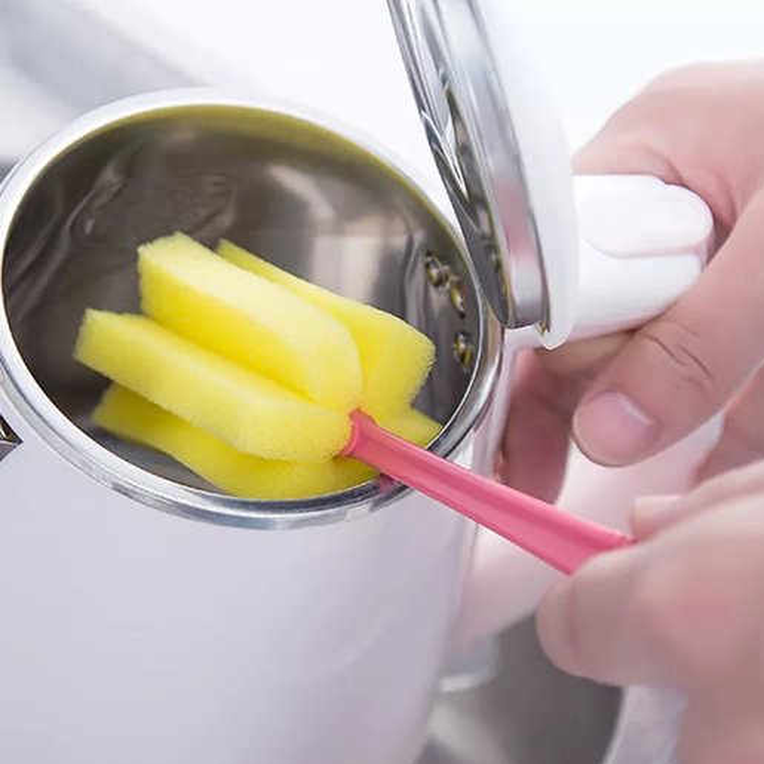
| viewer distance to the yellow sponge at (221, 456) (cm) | 47.3 |
